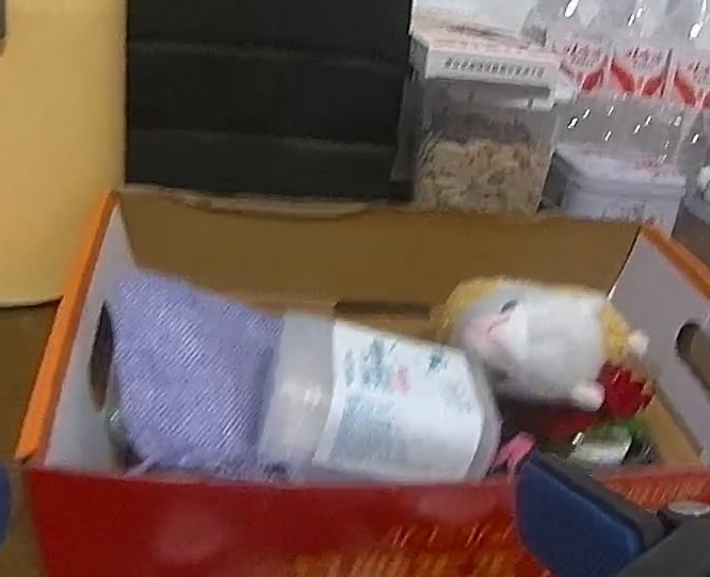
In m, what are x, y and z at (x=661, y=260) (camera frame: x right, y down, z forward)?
(0.184, -0.015, 0.452)

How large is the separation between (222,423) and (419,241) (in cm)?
20.3

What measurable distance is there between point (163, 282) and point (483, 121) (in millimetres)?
309

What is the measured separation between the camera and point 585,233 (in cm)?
47.1

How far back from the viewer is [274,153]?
555 millimetres

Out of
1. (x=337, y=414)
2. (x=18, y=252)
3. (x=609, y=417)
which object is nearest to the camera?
(x=337, y=414)

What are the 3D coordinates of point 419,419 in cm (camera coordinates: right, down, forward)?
(2.3, 4.5, 27.4)

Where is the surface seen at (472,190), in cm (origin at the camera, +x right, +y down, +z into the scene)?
(8.7, -7.1, 57.7)

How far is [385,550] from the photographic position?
258 mm

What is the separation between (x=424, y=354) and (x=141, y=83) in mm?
320

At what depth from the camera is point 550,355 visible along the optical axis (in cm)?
31.5

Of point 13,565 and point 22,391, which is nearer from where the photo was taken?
point 13,565

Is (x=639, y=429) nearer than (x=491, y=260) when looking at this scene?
Yes

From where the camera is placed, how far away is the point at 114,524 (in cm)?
23.6

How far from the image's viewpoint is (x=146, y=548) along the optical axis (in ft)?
0.800

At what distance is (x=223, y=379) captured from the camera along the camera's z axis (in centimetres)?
30.9

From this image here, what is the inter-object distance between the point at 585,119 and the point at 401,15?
0.212 m

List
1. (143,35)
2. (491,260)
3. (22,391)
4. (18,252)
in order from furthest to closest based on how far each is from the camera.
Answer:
(143,35)
(491,260)
(18,252)
(22,391)

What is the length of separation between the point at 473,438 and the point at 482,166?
1.080ft

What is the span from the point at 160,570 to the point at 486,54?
1.261 feet

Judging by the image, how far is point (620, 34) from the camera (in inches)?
24.96

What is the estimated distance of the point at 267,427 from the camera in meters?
0.265

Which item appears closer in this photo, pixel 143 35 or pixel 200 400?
pixel 200 400
